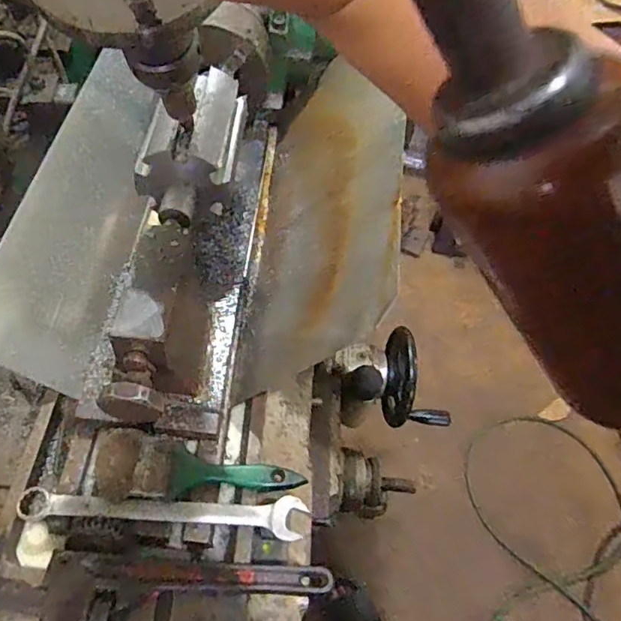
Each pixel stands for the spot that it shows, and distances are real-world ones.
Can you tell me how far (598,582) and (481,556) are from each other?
0.324m

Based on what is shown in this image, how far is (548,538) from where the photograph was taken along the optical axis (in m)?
1.651

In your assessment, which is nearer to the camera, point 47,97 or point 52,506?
point 52,506

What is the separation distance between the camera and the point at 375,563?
152.5 centimetres

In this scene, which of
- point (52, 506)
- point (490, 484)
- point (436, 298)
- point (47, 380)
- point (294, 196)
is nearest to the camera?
point (52, 506)

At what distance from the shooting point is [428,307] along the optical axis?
1.926 meters

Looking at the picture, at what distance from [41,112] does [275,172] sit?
816 millimetres

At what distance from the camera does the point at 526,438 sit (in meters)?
1.774

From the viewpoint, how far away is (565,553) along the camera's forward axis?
5.377 feet

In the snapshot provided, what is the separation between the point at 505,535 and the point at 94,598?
4.834 ft

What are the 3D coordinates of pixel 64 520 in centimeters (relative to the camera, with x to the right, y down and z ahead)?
(-24.8, 21.0, 51.4)

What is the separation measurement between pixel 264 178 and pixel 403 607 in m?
1.254

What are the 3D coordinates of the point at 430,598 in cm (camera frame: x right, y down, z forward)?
(32.4, 79.5, 152.9)

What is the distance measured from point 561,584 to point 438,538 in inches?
13.73

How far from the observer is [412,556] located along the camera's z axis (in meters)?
1.569

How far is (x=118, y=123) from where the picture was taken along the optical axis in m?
0.804

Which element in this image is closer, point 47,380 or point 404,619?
point 47,380

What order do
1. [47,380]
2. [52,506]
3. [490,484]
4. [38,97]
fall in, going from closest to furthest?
[52,506]
[47,380]
[38,97]
[490,484]

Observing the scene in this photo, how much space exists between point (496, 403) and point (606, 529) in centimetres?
46.3

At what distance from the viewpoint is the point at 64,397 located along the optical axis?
22.88 inches

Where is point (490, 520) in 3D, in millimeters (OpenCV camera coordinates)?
(534, 629, 1668)

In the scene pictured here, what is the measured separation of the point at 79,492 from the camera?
0.534 meters

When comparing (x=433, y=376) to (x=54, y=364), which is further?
(x=433, y=376)
